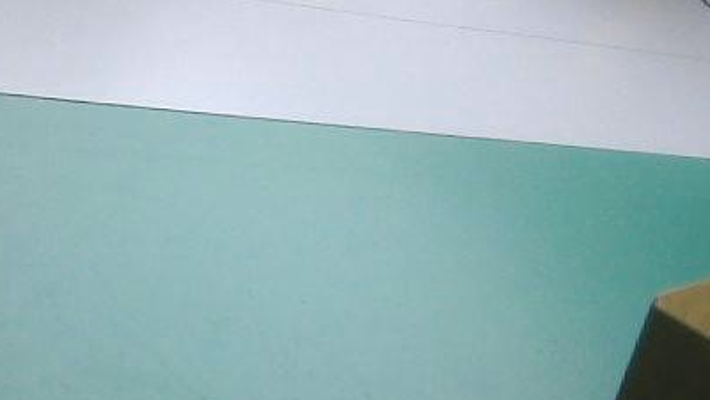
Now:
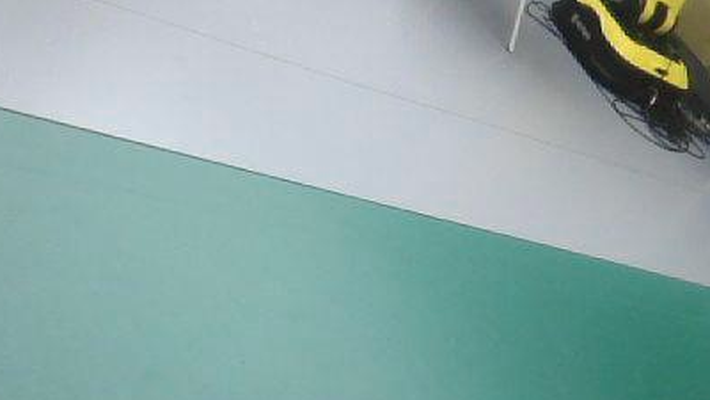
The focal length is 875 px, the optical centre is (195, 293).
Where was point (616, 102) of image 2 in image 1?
out of view
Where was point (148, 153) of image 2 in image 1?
[195, 120]
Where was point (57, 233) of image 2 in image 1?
[116, 206]
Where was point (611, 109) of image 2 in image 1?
[702, 4]
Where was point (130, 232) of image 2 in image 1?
[185, 195]
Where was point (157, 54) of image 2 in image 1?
[213, 26]
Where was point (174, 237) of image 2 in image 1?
[228, 194]
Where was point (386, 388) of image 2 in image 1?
[453, 311]
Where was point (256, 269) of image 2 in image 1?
[312, 214]
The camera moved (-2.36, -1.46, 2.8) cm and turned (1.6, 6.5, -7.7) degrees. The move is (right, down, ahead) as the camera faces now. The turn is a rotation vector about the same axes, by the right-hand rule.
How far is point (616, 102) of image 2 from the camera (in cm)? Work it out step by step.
In image 1: out of view, so can't triangulate
Depth by eye ≈ 357.9 cm
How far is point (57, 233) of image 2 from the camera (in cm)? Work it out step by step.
In image 1: (116, 206)
Lens distortion: small
With the camera's turn undone = (116, 206) rotated by (-1.6, -6.5, 7.7) degrees = (26, 213)
Shift in x = 26 - 57 = -31 px
Pixels from centre = 26 - 195 = -169 px
Depth = (focal length · move right - pixels from centre · move ahead) / shift = (875 · (-2.36) - (-169) · 2.8) / (-31) = (-2065 - (-473.2)) / (-31) = -1591.8 / (-31) = 51.3 cm
